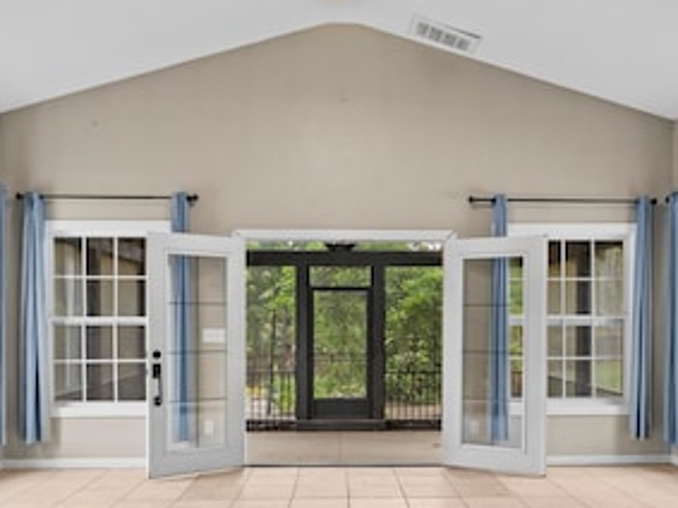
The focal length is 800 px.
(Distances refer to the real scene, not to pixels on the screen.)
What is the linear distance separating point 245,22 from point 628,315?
396 centimetres

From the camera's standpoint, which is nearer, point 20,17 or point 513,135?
point 20,17

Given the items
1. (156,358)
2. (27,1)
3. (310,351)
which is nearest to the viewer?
(27,1)

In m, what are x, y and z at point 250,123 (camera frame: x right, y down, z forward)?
(-0.75, -1.09, 6.99)

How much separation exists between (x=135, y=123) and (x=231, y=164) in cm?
86

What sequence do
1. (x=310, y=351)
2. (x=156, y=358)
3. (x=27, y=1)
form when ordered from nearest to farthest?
(x=27, y=1) < (x=156, y=358) < (x=310, y=351)

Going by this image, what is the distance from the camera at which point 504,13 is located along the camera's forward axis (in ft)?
19.0

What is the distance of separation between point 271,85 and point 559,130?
2.48m

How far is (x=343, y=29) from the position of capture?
708cm

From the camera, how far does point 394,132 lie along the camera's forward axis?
7.01 meters

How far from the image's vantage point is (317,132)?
6.99m

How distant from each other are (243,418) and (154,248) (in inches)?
63.2

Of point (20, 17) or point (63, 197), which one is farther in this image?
point (63, 197)

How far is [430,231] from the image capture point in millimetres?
6897

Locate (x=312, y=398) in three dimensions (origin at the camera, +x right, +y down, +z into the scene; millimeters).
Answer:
(-327, 1810, 9840)

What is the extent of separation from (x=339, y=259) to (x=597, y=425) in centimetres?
399

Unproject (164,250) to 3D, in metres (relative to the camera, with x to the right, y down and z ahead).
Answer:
(-1.40, -0.01, 6.50)

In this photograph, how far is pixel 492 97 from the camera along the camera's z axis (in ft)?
23.0

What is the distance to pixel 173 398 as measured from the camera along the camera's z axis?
643 cm

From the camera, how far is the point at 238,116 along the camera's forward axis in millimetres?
6990

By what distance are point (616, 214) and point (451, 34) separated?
6.94 ft

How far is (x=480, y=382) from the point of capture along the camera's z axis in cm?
670

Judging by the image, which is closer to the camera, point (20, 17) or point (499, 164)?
point (20, 17)
